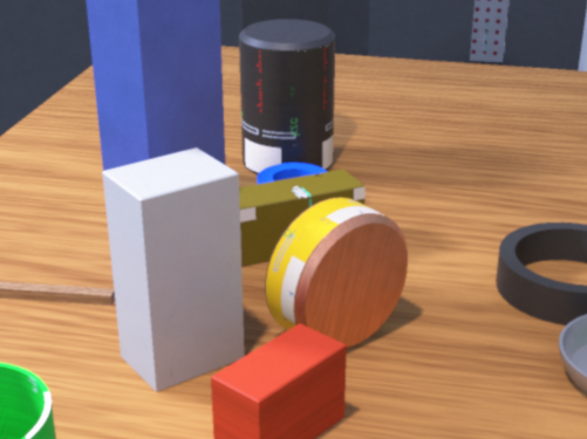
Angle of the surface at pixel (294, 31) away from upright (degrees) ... 90
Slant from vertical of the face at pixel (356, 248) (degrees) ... 0
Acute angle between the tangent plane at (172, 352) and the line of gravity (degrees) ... 0
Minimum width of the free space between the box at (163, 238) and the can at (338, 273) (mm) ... 14
